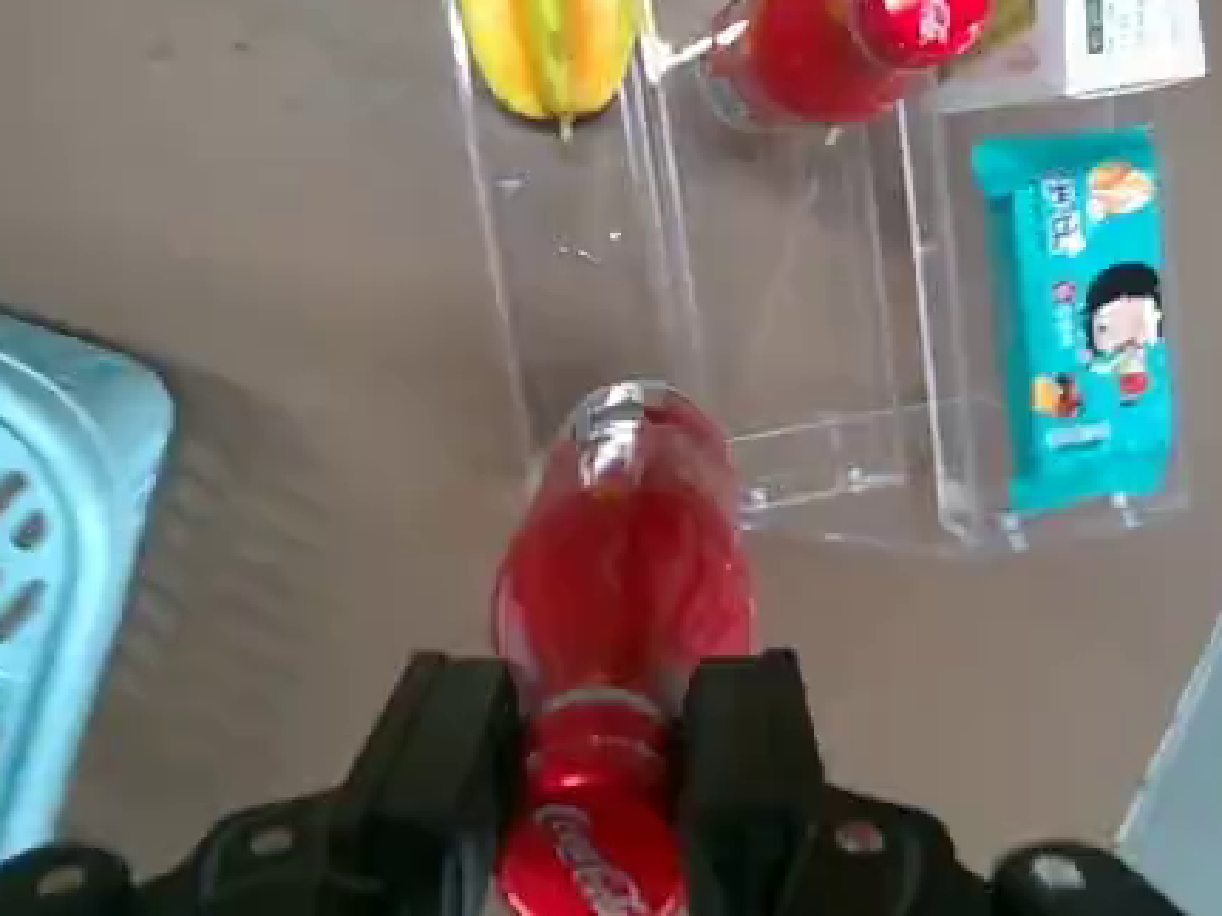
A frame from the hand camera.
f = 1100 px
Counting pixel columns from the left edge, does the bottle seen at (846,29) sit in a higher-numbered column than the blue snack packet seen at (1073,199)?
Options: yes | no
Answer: no
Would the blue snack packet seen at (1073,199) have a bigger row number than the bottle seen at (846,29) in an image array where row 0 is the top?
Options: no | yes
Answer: yes
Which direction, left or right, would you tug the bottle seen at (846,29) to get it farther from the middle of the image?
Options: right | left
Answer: right
